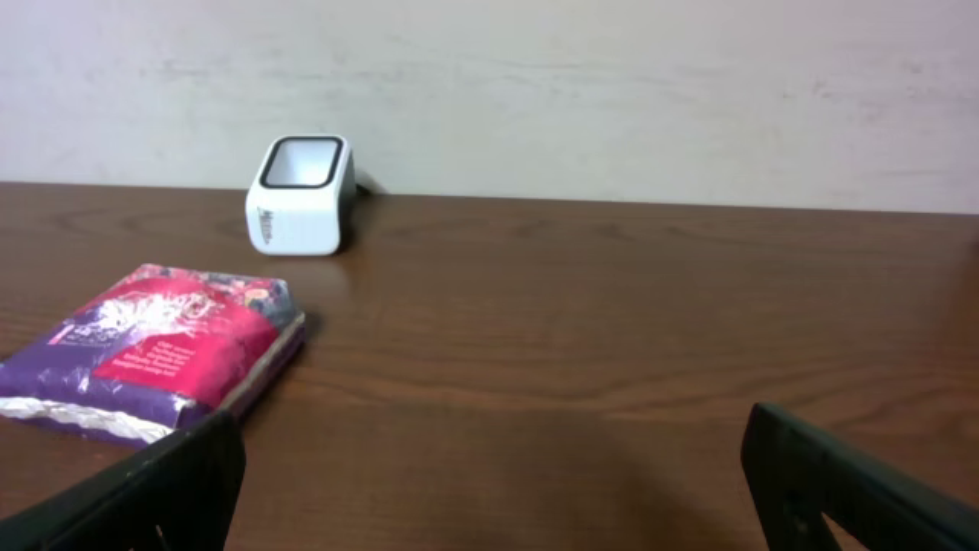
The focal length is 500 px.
Give me the depth of the white barcode scanner. In inches, please.
18.3 inches.
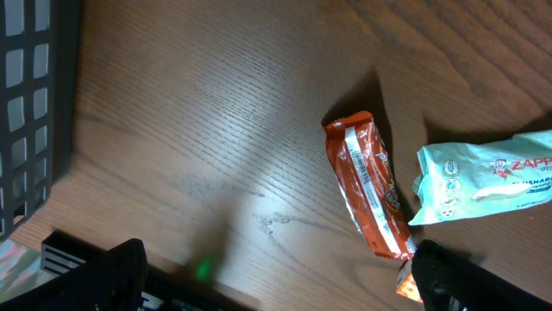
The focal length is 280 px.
Give me the depth of the packet at (355, 148). In inches, please.
9.2 inches.
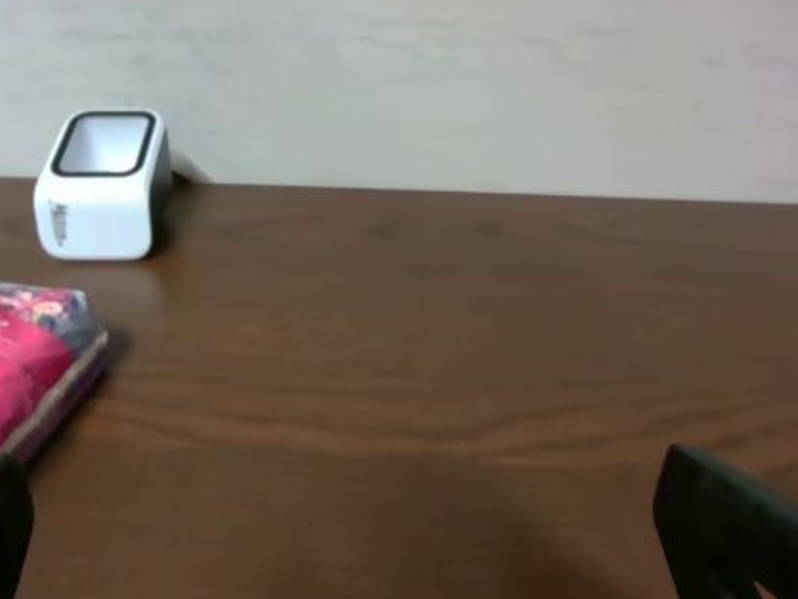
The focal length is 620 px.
Give me the depth of the white barcode scanner. In inches, please.
18.3 inches.
